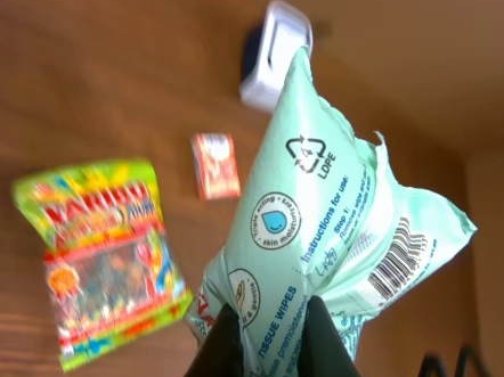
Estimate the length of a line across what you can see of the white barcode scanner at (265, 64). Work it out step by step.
Actual size: about 15.6 cm
Endpoints: (242, 100), (301, 12)
Apparent size = sqrt((301 - 242)^2 + (100 - 12)^2) = 106 px
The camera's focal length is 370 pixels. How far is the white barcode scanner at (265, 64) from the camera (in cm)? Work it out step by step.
Depth = focal length * actual size / apparent size = 370 * 15.6 / 106 = 54.5 cm
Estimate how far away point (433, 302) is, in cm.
79.3
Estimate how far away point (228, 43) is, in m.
0.561
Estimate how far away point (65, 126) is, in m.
0.385
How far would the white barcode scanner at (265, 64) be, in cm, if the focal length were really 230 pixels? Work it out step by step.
Depth = focal length * actual size / apparent size = 230 * 15.6 / 106 = 33.8 cm
